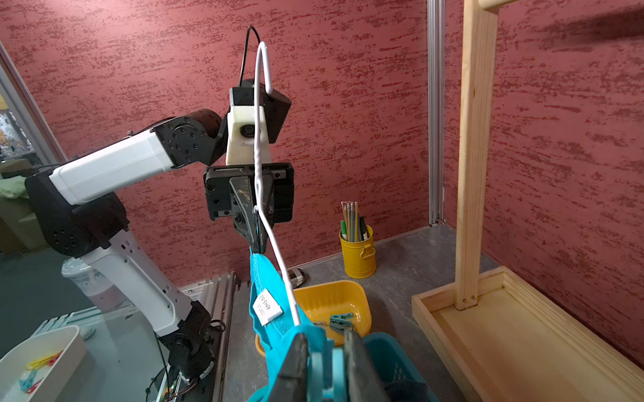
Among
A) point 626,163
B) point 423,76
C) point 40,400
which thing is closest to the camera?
point 626,163

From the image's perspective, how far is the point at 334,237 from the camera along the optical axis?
2.987 ft

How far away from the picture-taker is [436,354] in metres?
0.525

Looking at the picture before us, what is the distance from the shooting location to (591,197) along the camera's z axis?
456 millimetres

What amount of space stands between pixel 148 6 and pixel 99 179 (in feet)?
1.403

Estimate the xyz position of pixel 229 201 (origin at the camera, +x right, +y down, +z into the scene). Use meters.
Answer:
(-0.108, 0.000, 0.310)

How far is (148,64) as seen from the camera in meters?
0.626

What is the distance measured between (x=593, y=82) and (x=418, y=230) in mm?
596

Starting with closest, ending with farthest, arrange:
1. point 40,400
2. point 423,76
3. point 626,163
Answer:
point 626,163 → point 40,400 → point 423,76

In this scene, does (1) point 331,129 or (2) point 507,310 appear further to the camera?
(1) point 331,129

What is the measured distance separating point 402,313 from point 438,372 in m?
0.139

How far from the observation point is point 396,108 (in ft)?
2.596

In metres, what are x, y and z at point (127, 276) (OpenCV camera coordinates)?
(-0.333, 0.120, 0.456)

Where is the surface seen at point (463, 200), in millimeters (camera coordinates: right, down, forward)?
(260, -1, 486)

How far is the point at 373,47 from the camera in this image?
0.715 meters

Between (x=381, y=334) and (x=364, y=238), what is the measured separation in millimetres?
305

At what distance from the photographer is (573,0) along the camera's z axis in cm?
41.1

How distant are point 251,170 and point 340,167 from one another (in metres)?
0.537

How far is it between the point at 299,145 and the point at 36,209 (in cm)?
54.2

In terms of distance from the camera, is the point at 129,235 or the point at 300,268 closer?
the point at 129,235

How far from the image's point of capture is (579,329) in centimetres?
46.0

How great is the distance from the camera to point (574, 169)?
474 millimetres
